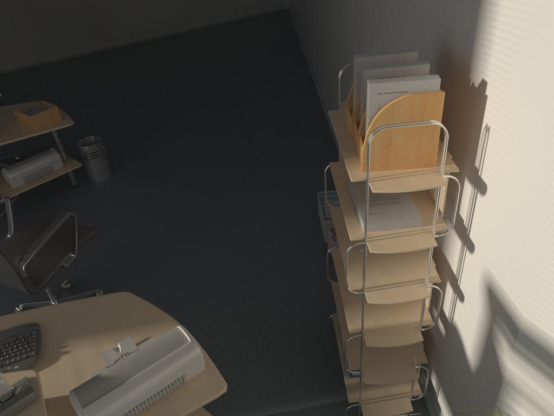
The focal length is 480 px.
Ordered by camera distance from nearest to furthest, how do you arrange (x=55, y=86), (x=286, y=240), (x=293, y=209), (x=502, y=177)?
(x=502, y=177)
(x=286, y=240)
(x=293, y=209)
(x=55, y=86)

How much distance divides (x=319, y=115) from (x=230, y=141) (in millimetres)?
1048

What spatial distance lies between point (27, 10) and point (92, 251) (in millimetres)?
5320

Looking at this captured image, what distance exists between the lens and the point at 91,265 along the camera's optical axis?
136 inches

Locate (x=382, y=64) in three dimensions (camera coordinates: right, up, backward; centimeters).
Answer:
(34, 46, -156)

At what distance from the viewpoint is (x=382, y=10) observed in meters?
2.57

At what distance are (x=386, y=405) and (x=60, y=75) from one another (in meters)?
6.69

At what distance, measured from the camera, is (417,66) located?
60.4 inches

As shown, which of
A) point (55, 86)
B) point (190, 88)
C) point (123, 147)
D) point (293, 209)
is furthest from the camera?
point (55, 86)

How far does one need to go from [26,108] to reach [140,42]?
15.4 feet

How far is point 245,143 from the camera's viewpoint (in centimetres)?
480

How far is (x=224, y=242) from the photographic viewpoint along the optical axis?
3.54m

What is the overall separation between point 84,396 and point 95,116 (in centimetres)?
470

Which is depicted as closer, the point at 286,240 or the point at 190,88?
the point at 286,240

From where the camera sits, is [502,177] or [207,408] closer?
[502,177]

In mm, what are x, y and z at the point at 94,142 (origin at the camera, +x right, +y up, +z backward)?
(-1670, 598, -4402)

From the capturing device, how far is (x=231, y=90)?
5.99 metres

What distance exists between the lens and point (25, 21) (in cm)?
717

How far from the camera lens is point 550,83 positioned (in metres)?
1.14

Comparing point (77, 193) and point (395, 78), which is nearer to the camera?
point (395, 78)

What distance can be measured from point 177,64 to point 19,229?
15.2 feet

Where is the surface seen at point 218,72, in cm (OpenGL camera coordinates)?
(-81, 186, -659)

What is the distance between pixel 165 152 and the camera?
479 centimetres
